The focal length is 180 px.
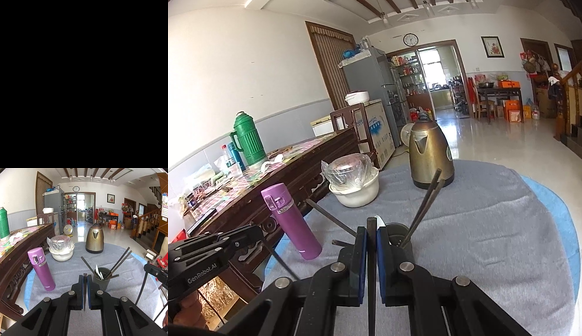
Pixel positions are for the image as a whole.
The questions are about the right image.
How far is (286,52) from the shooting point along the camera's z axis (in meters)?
1.73

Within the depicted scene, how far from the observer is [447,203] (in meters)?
0.49

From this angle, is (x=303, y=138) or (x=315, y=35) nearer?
(x=303, y=138)

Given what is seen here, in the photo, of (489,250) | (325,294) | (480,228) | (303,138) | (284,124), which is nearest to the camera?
(325,294)

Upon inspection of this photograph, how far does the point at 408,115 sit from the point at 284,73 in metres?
2.77

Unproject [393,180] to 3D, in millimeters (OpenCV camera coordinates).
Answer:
(72, 48, 720)

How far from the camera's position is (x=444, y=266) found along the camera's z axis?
0.994 ft

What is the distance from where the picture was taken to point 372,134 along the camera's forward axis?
221.1 cm

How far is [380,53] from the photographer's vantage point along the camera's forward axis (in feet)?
9.21

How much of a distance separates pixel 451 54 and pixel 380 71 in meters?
2.42

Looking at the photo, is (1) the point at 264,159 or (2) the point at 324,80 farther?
(2) the point at 324,80

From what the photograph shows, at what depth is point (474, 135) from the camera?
2.74 m

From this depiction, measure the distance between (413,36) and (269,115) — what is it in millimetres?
3892

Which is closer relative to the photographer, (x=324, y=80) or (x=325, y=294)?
(x=325, y=294)

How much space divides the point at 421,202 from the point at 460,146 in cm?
226.7

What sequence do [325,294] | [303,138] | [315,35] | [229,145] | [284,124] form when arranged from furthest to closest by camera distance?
[315,35]
[303,138]
[284,124]
[229,145]
[325,294]

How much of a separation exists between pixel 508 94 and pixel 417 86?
2.27 m

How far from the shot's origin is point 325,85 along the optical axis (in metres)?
2.43

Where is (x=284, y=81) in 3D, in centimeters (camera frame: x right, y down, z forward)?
(-103.2, -102.7, 173.1)

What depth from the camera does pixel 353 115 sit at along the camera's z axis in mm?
1700

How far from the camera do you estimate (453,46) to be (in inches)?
130.95

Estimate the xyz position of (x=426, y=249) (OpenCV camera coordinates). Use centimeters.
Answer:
(11.6, 17.9, 36.2)

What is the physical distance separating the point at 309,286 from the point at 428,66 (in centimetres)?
494.6
